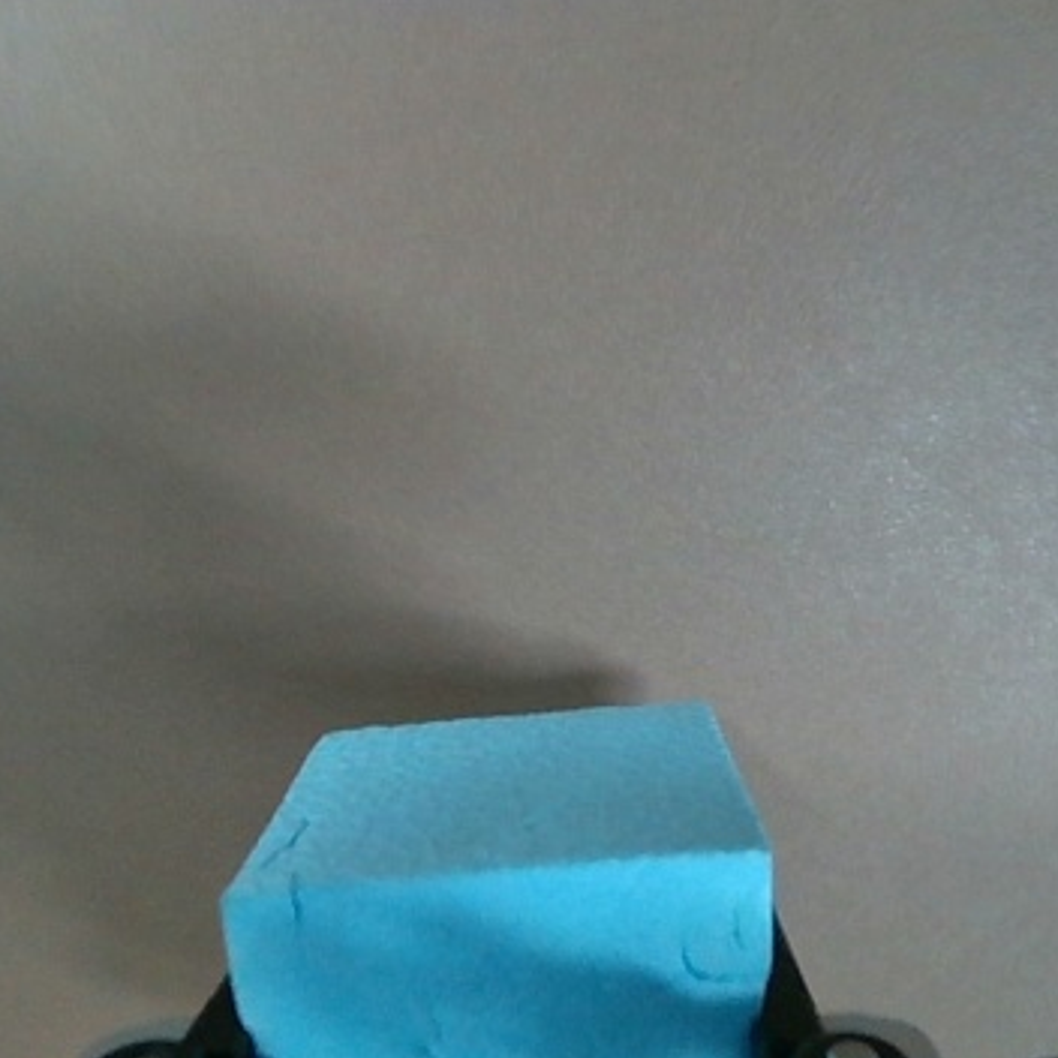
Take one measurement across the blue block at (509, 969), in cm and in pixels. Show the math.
Real size ≈ 5.6 cm
Opposite edges: (232, 969), (767, 969)
Size in pixels = 767 − 232 = 535 px
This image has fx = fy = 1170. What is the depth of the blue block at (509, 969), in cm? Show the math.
Distance = focal length × real size ÷ size in pixels = 1170 × 5.6 ÷ 535 = 12.2 cm
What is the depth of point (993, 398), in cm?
20.1
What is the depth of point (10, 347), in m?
0.198
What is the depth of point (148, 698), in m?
0.202
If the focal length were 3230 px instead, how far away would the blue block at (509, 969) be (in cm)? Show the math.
Distance = focal length × real size ÷ size in pixels = 3230 × 5.6 ÷ 535 = 33.8 cm
